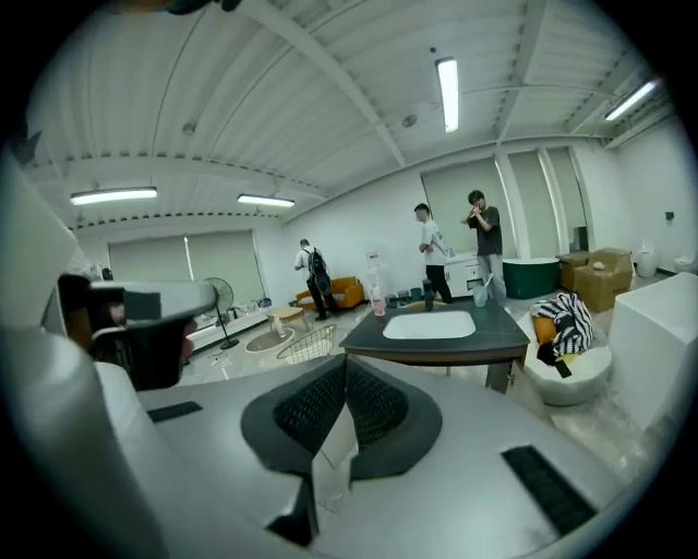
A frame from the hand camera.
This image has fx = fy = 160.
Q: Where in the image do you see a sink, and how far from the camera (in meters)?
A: (431, 324), 0.76 meters
